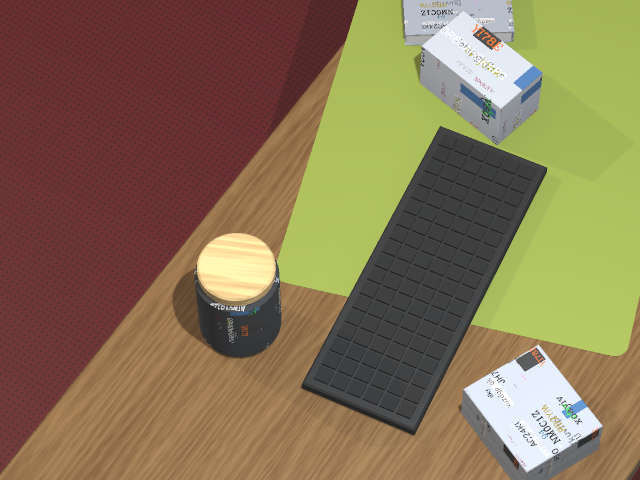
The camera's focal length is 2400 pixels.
> Please tell me the depth of the jar at (238, 294) as seen from the camera. Tell me briefly.
It's about 8.0 feet away.
> Taking the box at (480, 77) as the reference, how far behind it is pixel (109, 35) in depth? Tell me briefly.
3.9 feet farther.
> depth of the keyboard at (425, 280)
Tell me briefly.
8.4 feet.
> how far away is pixel (299, 165) from the jar at (238, 294)
Tell me briefly.
It's about 0.9 feet.
